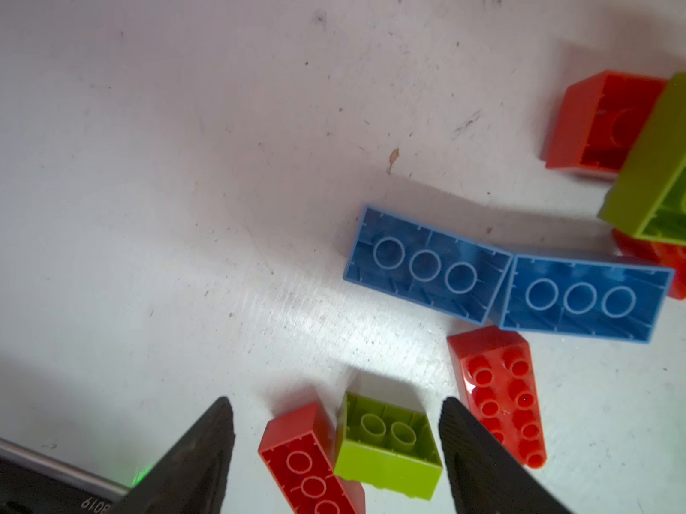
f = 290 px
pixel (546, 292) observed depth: 13 centimetres
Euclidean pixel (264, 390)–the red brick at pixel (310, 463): 4 centimetres
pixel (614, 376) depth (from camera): 16 centimetres
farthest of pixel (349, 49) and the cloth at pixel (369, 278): not found
